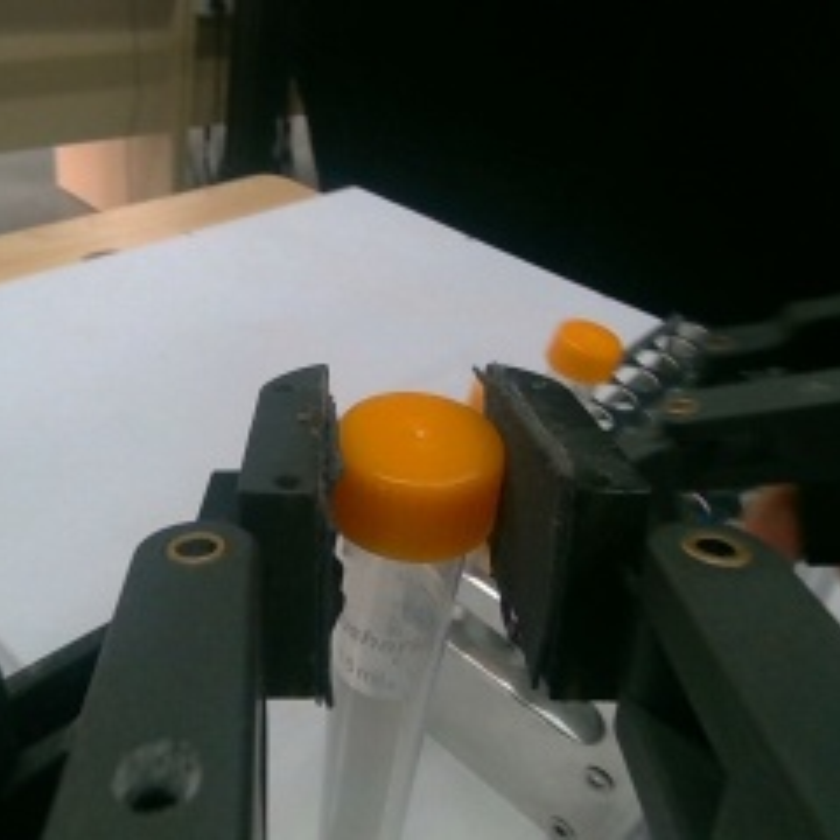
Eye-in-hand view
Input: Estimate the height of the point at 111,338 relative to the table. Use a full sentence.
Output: Relative to the table, the height of the point at 111,338 is 0.0 cm.
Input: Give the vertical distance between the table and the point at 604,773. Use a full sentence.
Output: Measured up from the table, the point at 604,773 is at 4.1 cm.
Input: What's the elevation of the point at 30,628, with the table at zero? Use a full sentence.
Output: Measured up from the table, the point at 30,628 is at 0.0 cm.
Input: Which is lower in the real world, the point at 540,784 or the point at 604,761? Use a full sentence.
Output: The one that's lower is the point at 540,784.
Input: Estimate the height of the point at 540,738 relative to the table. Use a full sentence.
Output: Measured up from the table, the point at 540,738 is at 3.7 cm.
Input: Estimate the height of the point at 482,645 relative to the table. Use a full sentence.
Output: Relative to the table, the height of the point at 482,645 is 4.8 cm.
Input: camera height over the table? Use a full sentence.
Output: The lens's height over the table is 23.3 cm.
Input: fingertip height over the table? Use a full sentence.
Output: To bring its tips level with the table, the hand must descend 16.7 cm.
